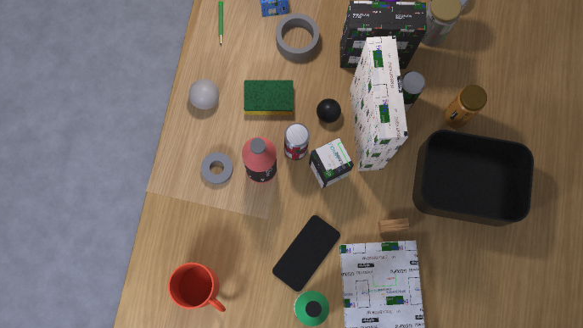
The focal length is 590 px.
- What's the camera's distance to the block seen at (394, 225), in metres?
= 1.30
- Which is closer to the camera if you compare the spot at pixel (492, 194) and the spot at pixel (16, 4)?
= spot at pixel (492, 194)
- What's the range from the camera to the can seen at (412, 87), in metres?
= 1.26
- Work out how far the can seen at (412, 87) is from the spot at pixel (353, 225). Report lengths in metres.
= 0.33
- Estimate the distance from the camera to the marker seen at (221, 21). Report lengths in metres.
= 1.42
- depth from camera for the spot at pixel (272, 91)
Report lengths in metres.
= 1.35
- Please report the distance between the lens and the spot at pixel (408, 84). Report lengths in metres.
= 1.26
